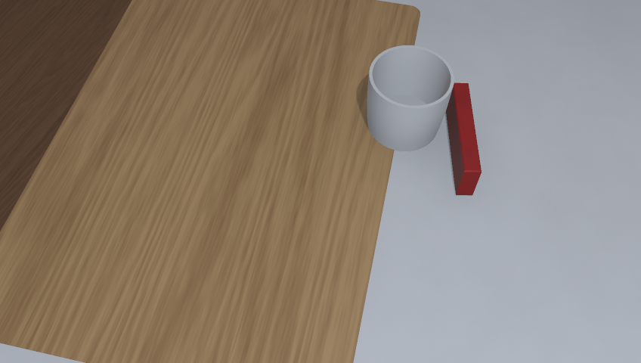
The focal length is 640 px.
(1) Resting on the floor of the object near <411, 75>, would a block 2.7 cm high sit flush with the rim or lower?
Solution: yes
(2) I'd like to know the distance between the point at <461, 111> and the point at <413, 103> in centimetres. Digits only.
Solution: 5.0
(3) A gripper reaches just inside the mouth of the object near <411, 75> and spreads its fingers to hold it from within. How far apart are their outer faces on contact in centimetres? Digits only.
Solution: 5.5
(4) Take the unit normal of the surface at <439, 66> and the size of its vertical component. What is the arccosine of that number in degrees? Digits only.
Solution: 89
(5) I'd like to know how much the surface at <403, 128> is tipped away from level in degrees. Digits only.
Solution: 88
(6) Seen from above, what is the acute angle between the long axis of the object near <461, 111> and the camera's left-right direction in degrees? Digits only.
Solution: 89
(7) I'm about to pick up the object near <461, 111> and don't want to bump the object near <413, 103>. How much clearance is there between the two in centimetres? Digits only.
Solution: 0.5
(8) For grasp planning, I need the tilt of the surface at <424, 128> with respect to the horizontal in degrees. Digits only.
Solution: 87
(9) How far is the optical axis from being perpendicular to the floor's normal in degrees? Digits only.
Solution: 56
